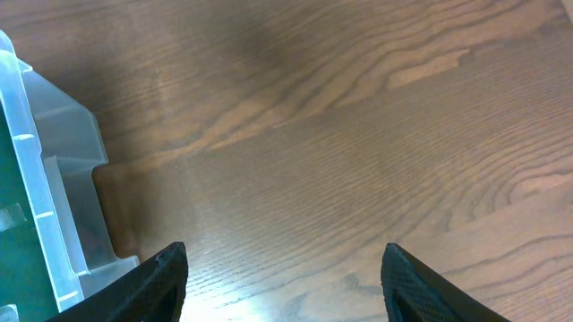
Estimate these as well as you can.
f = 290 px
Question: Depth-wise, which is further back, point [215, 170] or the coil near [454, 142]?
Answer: coil not found

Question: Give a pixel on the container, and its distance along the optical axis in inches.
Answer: [36, 197], 7.1 inches

